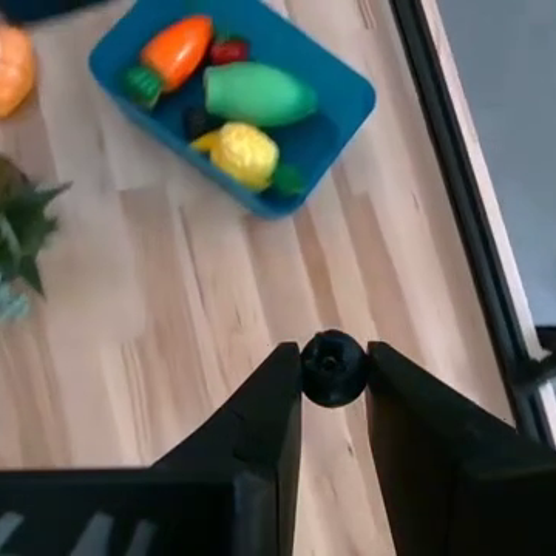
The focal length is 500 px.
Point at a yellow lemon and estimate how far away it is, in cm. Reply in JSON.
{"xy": [246, 153], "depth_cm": 37.6}
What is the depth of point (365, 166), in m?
0.44
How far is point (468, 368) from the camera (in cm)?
43.3
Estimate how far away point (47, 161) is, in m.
0.41
